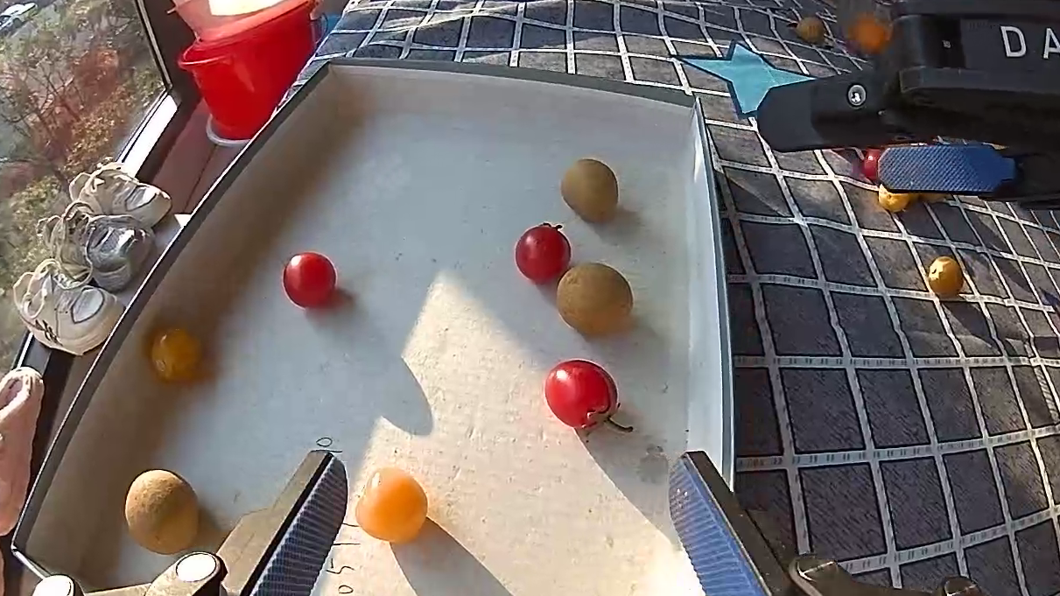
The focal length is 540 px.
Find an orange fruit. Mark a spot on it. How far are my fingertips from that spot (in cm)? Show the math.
Where the fingertips would meet: pixel (506, 457), depth ≈ 13.1 cm
Orange fruit: pixel (392, 503), depth ≈ 14.2 cm
Forward = object depth - fingertip depth = 14.2 - 13.1 = 1.1 cm
Right of the fingertips ≈ -3.2 cm
Down from the fingertips ≈ 1.8 cm
Straight-line distance = √(forward² + right² + down²) = √(1.1² + (-3.2)² + 1.8²) = 3.8 cm
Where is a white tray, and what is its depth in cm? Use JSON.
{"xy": [707, 242], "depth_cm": 20.3}
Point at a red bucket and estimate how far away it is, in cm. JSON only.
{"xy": [248, 77], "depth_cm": 98.5}
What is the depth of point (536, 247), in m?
0.204
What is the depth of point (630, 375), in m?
0.191
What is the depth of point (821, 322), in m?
0.209
